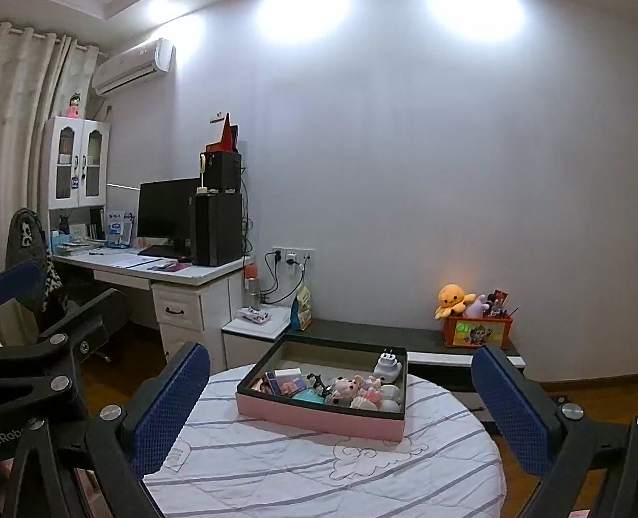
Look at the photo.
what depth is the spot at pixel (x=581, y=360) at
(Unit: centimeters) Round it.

The camera is 130 centimeters from the spot at pixel (x=581, y=360).

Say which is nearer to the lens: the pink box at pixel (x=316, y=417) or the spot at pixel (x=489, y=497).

the spot at pixel (x=489, y=497)

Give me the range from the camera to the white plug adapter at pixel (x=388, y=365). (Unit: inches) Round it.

It's 22 inches away.

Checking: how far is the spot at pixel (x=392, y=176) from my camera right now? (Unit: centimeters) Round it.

Maybe 148 centimeters.

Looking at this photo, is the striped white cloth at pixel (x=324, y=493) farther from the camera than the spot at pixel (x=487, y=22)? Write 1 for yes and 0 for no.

0

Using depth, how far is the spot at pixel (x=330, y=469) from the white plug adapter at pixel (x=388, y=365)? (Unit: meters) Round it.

Around 0.25 meters, point to point.

